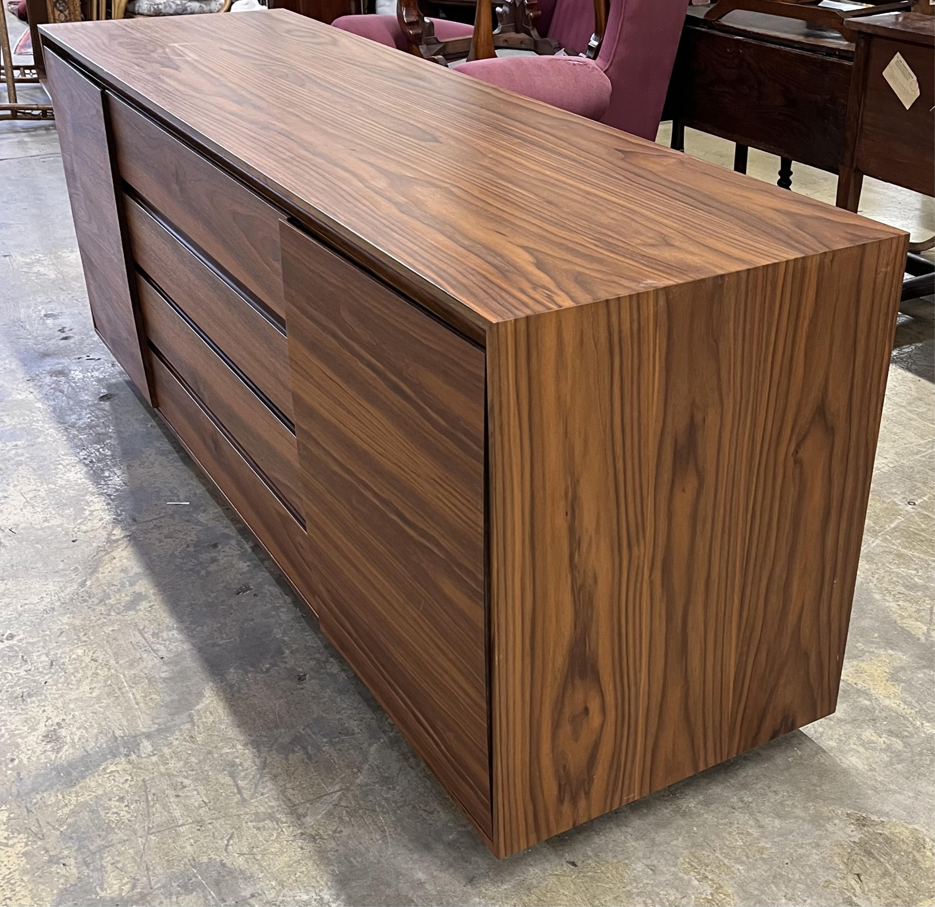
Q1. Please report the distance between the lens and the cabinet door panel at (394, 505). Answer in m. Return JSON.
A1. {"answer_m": 2.07}

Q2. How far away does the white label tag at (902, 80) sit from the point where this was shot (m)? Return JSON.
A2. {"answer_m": 3.33}

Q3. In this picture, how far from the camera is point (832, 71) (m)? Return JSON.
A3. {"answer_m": 3.82}

